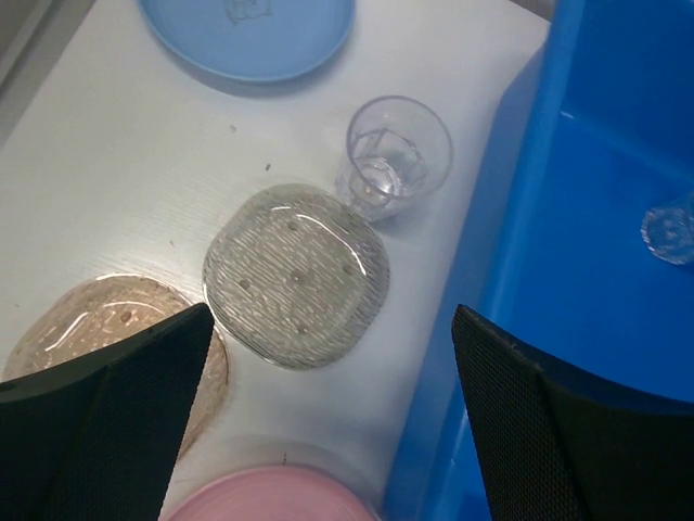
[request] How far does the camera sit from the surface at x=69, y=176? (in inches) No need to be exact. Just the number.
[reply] 13
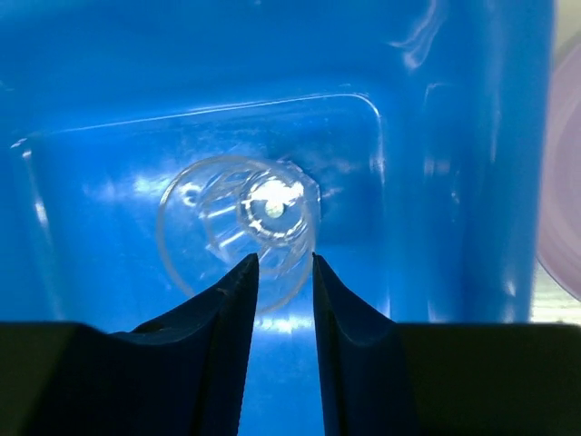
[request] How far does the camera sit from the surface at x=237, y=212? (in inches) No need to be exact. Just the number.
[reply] 11
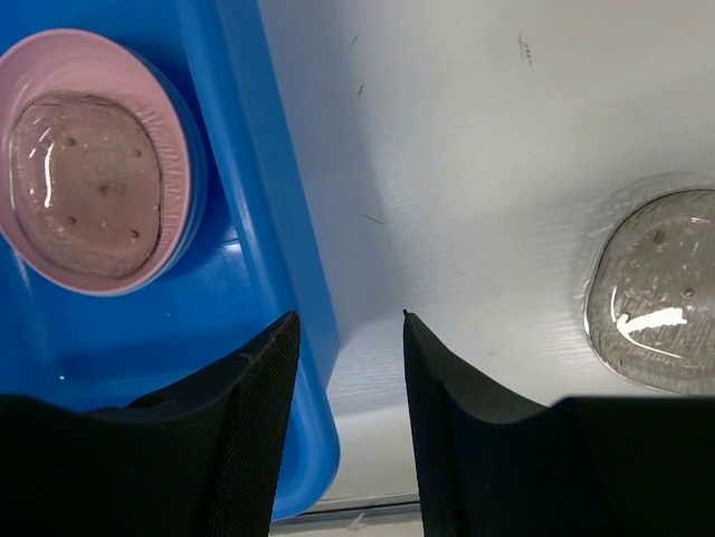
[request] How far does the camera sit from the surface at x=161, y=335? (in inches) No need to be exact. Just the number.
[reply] 16
